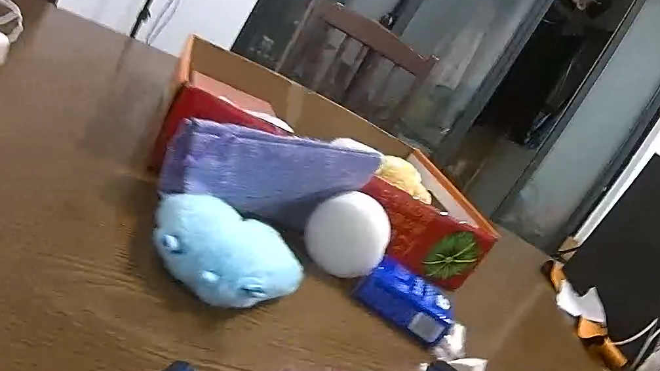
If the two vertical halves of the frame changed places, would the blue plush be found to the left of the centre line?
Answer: no
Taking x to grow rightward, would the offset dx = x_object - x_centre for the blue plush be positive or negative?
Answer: negative
